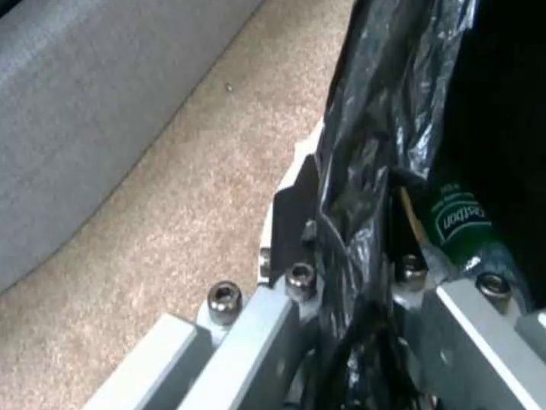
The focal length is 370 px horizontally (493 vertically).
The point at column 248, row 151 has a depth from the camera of 17.7 inches.
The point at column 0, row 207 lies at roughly 13.8 inches from the camera.
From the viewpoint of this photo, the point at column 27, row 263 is 16.0 inches away.
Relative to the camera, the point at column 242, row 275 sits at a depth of 15.3 inches.
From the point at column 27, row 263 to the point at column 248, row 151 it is 10.3 inches.
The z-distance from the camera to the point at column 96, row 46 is 13.8 inches.
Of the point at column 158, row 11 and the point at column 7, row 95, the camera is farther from the point at column 158, row 11.
